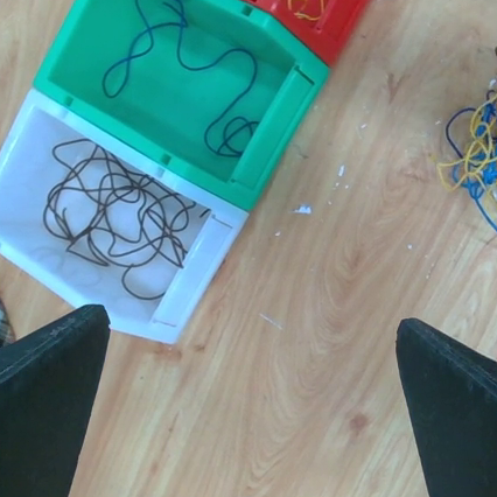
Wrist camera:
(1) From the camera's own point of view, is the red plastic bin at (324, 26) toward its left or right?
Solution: right
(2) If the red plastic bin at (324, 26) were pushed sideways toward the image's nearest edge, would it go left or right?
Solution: right
